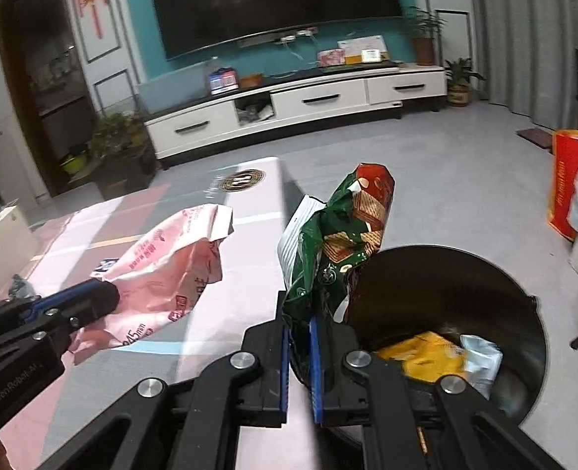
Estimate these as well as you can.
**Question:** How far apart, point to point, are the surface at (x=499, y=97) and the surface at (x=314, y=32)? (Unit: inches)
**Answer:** 68.6

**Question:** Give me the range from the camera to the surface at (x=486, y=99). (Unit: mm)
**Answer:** 2245

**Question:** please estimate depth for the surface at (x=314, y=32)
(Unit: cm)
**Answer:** 195.6

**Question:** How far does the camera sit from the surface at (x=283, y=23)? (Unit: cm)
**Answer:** 186.8

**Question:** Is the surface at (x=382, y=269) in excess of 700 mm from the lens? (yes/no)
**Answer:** no

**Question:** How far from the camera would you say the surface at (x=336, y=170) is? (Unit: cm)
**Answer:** 156.3

